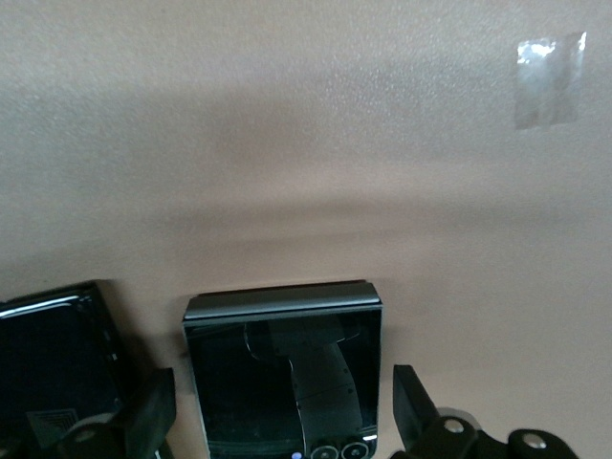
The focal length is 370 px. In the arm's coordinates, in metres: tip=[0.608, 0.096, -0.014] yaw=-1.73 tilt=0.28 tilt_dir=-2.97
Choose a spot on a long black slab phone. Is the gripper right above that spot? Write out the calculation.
Long black slab phone: at (54, 359)
Where the gripper would land: (285, 373)
Gap right in the image ≈ -0.085 m
Gap up in the image ≈ 0.028 m
Image right, in the arm's axes = (cos(yaw), sin(yaw)) = (cos(-1.73), sin(-1.73)) = (-0.159, -0.987)
Image up, in the arm's axes = (-sin(yaw), cos(yaw)) = (0.987, -0.159)
Move = gap right × image right + gap up × image up = -0.085 × (-0.159, -0.987) + 0.028 × (0.987, -0.159) = (0.041, 0.079) m
Target = tip + move = (0.608, 0.096) + (0.041, 0.079) = (0.649, 0.175) m
Length of the move = √(0.041² + 0.079²) = 0.089 m
Lined up (within 0.02 m)? 0.089 ≥ 0.02, so no
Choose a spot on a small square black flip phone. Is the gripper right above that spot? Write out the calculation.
Small square black flip phone: at (282, 368)
Where the gripper would land: (285, 373)
Gap right in the image ≈ -0.002 m
Gap up in the image ≈ 0.019 m
Image right, in the arm's axes = (cos(yaw), sin(yaw)) = (cos(-1.73), sin(-1.73)) = (-0.159, -0.987)
Image up, in the arm's axes = (-sin(yaw), cos(yaw)) = (0.987, -0.159)
Move = gap right × image right + gap up × image up = -0.002 × (-0.159, -0.987) + 0.019 × (0.987, -0.159) = (0.019, -0.001) m
Target = tip + move = (0.608, 0.096) + (0.019, -0.001) = (0.627, 0.095) m
Length of the move = √(0.019² + (-0.001)²) = 0.019 m
Lined up (within 0.02 m)? 0.019 < 0.02, so yes
